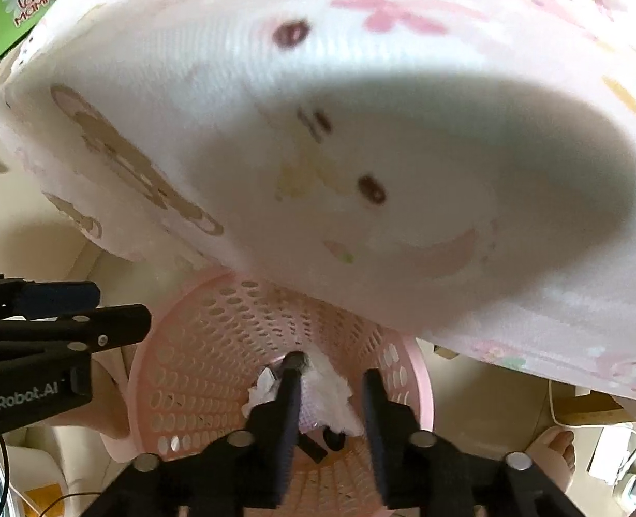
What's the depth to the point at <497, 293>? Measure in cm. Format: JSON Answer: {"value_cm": 6.5}
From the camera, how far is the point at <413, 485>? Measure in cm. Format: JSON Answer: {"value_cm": 6.1}
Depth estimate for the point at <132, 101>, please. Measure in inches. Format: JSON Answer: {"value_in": 2.4}
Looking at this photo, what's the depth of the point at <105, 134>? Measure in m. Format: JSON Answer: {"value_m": 0.084}
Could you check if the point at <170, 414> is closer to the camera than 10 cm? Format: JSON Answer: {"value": false}
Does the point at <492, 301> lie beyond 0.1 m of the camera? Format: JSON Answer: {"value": false}
